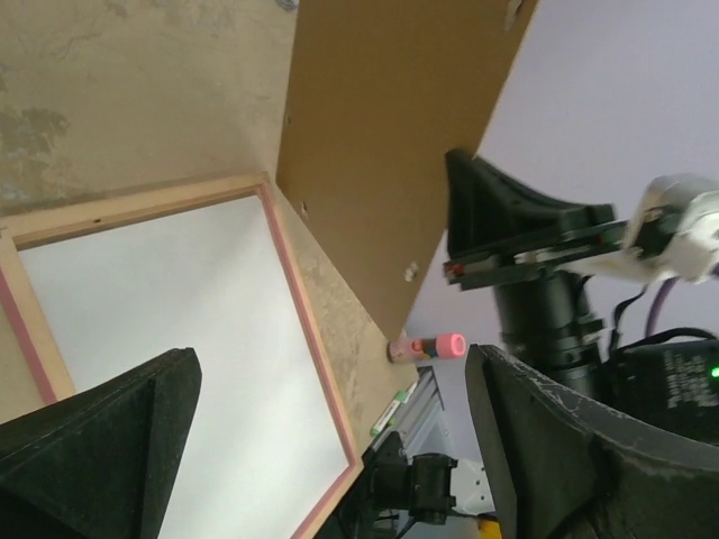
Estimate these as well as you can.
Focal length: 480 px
To line up with the board at 135,275, the gripper must shift left.
The forward distance from the fingertips along the approach axis to the board at 135,275 is 8.9in.
